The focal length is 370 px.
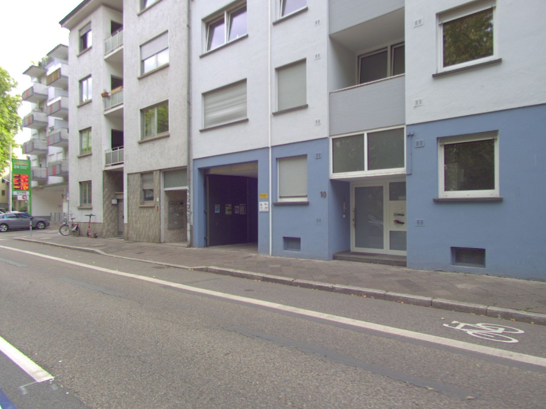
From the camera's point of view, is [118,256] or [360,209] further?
[118,256]

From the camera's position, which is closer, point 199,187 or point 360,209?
point 360,209

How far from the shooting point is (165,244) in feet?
52.3

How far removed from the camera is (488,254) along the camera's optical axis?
25.0ft

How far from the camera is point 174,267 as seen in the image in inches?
431

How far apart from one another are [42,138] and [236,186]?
116ft

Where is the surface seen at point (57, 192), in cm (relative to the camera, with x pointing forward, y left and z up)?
(4343, 2488, 132)

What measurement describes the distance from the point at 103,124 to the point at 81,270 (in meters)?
11.5

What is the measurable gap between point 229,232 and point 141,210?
4.58 meters

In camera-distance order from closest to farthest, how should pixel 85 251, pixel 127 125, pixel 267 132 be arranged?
pixel 267 132 < pixel 85 251 < pixel 127 125

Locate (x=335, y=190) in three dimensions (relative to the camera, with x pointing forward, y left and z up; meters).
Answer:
(10.42, -1.78, 0.37)

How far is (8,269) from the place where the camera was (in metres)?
10.4

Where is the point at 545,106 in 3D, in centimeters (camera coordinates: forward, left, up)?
(694, -520, 182)

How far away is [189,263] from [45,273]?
371 cm

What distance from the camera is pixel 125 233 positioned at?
17748 millimetres

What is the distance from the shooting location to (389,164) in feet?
29.9

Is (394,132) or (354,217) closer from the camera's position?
(394,132)

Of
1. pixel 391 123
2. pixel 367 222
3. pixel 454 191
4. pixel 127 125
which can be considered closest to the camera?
pixel 454 191

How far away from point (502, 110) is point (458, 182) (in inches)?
72.5

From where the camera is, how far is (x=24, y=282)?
8333mm

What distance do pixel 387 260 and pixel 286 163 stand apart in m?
4.16

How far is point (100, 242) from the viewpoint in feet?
58.8

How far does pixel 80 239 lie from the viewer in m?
19.9
